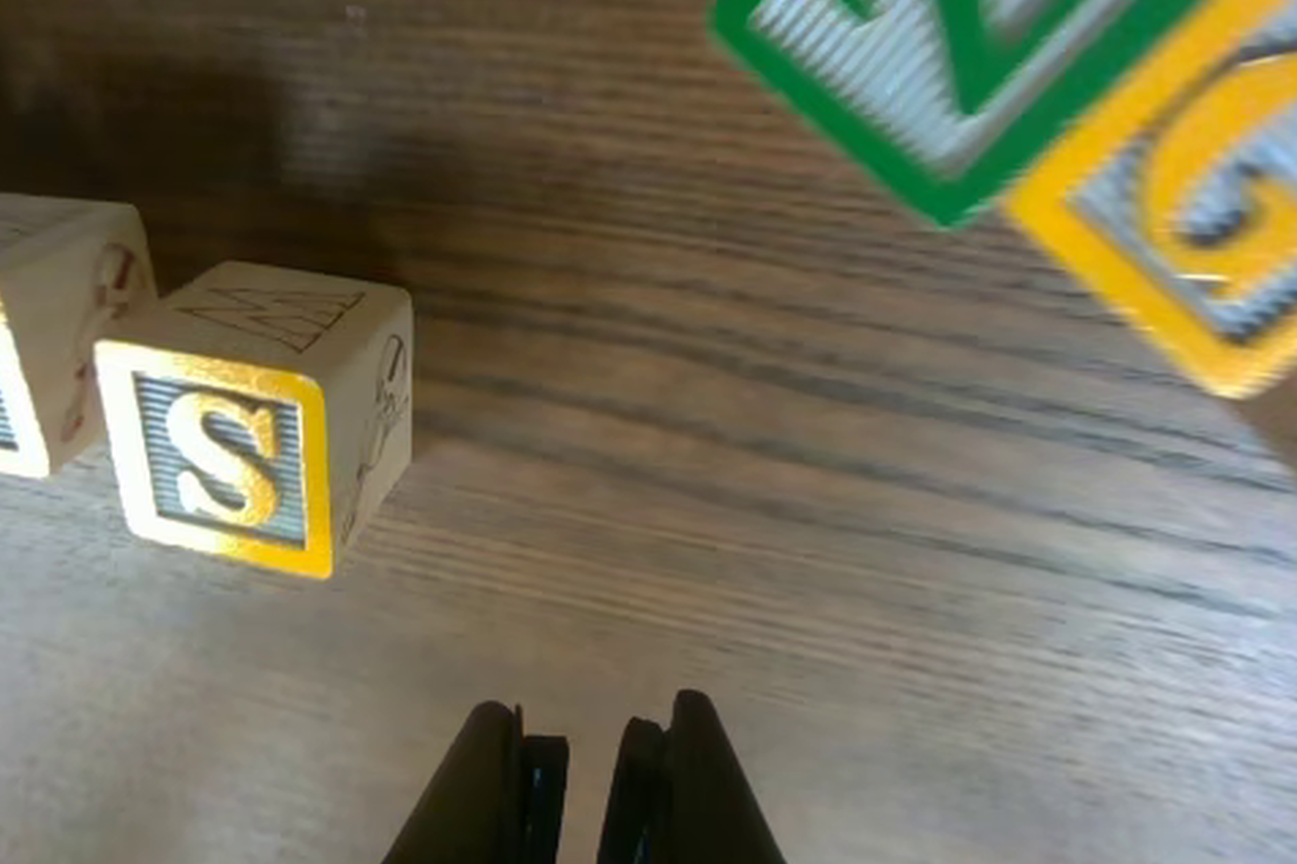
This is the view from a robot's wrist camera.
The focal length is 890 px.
What distance is the yellow-faced cube at (x=254, y=372) from the camera at? Report lengths in centimeters.
10.4 cm.

Can you estimate how wide the yellow-faced cube at (x=254, y=372) actually is? Report lengths in centimeters.
4.3 cm.

